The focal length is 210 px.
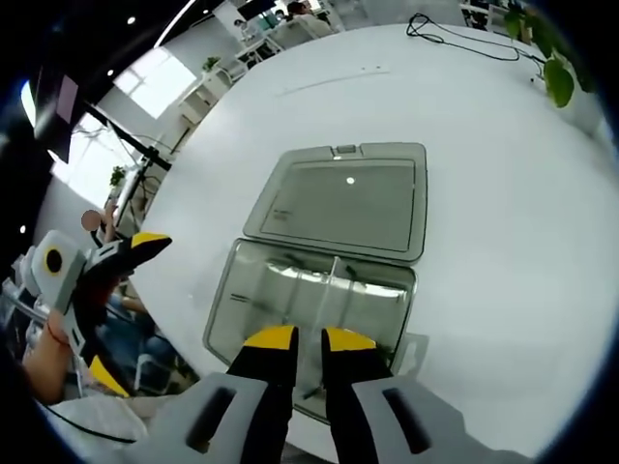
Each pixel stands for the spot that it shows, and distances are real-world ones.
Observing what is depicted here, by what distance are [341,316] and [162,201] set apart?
60.7 centimetres

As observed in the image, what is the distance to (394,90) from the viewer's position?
243 mm

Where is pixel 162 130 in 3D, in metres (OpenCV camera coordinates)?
(-3.254, -2.364, 3.199)

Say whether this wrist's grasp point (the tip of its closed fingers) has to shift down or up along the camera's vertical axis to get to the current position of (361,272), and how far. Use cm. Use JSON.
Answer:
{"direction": "up", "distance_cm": 3.5}

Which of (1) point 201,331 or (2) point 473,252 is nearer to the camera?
(2) point 473,252

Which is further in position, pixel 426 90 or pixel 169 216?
pixel 169 216

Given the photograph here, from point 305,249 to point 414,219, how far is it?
8.6 cm

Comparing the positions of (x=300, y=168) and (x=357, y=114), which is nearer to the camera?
(x=300, y=168)

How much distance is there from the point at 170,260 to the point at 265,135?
299mm

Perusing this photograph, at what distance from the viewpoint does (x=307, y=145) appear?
26.8 centimetres

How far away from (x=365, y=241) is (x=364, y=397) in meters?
0.11

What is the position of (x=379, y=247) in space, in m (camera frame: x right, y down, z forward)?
(0.050, 0.008, 0.140)

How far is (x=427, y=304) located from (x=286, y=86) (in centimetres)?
53.7

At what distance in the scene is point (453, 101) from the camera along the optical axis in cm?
18.7

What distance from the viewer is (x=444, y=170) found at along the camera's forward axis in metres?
0.17

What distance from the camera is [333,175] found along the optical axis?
7.64 inches

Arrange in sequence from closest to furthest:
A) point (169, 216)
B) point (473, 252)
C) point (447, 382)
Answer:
1. point (447, 382)
2. point (473, 252)
3. point (169, 216)

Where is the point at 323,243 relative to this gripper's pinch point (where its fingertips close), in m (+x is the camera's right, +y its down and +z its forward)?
(0.006, -0.057, 0.035)

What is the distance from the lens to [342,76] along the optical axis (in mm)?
324

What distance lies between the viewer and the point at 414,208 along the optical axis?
0.464ft

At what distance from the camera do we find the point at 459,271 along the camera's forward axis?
0.13m

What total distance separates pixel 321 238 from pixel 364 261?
0.04m

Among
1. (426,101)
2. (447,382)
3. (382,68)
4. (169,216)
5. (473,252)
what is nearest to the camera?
(447,382)

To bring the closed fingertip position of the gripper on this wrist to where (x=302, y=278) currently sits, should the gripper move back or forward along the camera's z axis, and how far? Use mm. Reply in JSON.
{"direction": "forward", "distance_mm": 66}

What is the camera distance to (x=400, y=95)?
0.23 meters

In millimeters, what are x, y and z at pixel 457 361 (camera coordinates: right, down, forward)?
(112, 94, 103)

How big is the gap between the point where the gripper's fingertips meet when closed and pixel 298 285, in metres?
0.07
